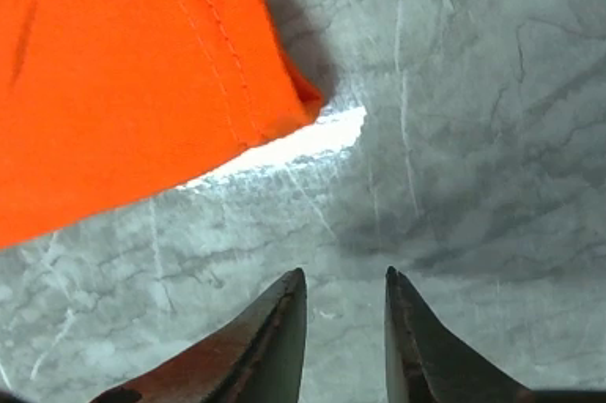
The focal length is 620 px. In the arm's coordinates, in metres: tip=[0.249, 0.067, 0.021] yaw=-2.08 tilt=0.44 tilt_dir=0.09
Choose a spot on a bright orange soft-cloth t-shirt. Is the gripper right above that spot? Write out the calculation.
Bright orange soft-cloth t-shirt: at (63, 48)
Going straight down, the gripper lands at: (357, 258)
Gap right in the picture ~ -0.072 m
Gap up in the picture ~ 0.051 m
Picture right, in the arm's axes = (cos(yaw), sin(yaw)) = (cos(-2.08), sin(-2.08)) = (-0.487, -0.873)
Picture up, in the arm's axes = (-sin(yaw), cos(yaw)) = (0.873, -0.487)
Move = gap right * picture right + gap up * picture up = -0.072 * (-0.487, -0.873) + 0.051 * (0.873, -0.487) = (0.080, 0.038) m
New position = tip + move = (0.249, 0.067) + (0.080, 0.038) = (0.329, 0.105) m
Distance to move = sqrt(0.080**2 + 0.038**2) = 0.089 m
Lined up (within 0.02 m)? 0.089 >= 0.02, so no
